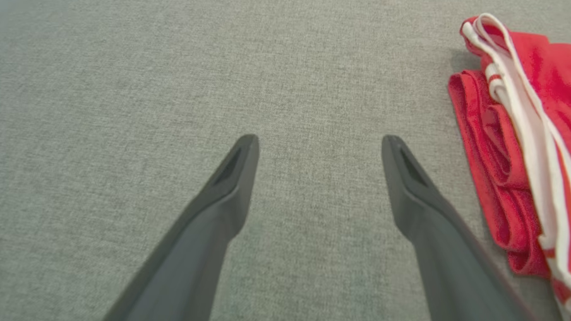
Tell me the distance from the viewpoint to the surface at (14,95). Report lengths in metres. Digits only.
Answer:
0.189
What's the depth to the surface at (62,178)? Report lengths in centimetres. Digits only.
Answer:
15.7
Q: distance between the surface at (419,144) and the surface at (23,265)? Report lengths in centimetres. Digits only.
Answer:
18.9
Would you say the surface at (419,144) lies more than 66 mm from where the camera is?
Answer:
Yes.
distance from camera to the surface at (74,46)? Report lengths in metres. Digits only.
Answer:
0.213
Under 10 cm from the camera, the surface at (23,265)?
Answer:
No.
